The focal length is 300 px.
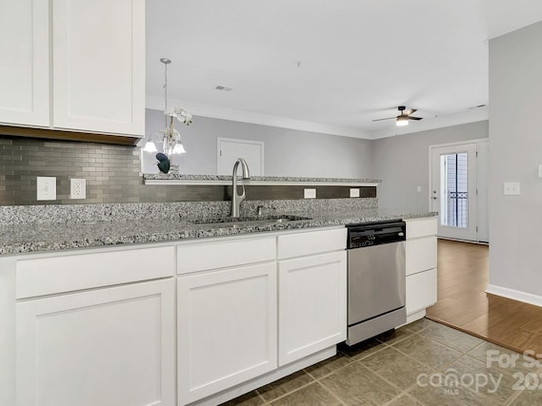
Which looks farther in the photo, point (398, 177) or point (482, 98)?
point (398, 177)

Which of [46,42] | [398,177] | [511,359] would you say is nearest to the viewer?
[46,42]

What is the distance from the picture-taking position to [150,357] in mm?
1257

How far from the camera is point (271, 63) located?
3718 millimetres

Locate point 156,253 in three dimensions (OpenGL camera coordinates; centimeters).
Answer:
(-46, -20, -125)

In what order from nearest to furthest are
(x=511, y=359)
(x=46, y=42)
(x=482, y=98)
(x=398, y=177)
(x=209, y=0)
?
(x=46, y=42) → (x=511, y=359) → (x=209, y=0) → (x=482, y=98) → (x=398, y=177)

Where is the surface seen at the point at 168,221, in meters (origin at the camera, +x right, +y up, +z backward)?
(-0.58, -0.10, -1.73)

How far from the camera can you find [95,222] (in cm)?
159

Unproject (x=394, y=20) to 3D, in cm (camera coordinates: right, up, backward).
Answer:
(115, 170, -278)

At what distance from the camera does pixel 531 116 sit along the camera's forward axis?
2.70 meters

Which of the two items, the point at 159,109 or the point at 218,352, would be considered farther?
the point at 159,109

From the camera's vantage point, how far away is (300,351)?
1.67 metres

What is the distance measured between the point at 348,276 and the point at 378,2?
2282 mm

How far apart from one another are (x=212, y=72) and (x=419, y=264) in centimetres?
336

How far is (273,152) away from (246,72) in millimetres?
2469

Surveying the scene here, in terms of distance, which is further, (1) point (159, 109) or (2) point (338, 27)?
(1) point (159, 109)

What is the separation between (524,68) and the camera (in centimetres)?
274

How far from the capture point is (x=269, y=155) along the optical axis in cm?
629

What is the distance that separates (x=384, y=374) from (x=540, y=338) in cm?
130

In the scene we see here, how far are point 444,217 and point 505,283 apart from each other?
371cm

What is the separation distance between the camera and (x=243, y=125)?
5949 millimetres

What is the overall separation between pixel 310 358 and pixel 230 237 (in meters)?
0.95

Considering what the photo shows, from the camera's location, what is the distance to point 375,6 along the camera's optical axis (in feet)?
8.44
